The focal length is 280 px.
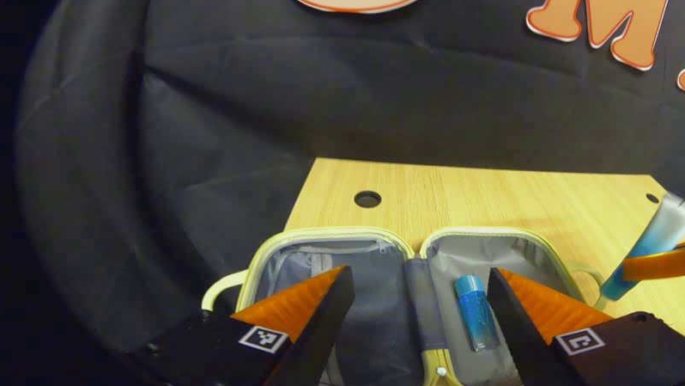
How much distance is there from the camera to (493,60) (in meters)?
0.38

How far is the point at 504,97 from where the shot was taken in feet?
1.45

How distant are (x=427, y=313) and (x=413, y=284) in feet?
0.17

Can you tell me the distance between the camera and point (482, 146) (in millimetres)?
560

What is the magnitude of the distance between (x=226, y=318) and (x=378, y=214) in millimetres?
472

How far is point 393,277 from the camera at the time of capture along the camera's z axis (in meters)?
0.37

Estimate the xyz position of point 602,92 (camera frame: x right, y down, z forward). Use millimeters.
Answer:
(531, -228, 342)

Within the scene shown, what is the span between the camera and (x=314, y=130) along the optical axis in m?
0.62

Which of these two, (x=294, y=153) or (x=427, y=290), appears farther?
(x=294, y=153)

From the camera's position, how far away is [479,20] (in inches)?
12.91

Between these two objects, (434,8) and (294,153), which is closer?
(434,8)

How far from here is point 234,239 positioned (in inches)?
30.58

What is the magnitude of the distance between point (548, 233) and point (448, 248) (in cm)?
23.8

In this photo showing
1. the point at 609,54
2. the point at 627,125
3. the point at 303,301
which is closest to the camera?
the point at 303,301

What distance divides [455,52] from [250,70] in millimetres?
412

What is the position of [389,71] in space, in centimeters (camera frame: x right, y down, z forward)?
(7.7, -25.2, 45.6)

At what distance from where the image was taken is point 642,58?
23.1 cm
